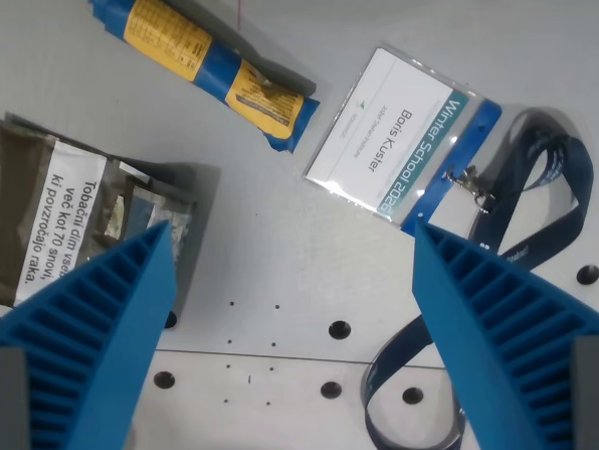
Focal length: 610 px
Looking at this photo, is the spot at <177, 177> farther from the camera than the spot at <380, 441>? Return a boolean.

false

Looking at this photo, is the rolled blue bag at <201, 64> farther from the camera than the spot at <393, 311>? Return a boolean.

false

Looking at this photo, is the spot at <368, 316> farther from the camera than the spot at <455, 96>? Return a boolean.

true

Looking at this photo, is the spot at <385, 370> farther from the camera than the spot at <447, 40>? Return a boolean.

true

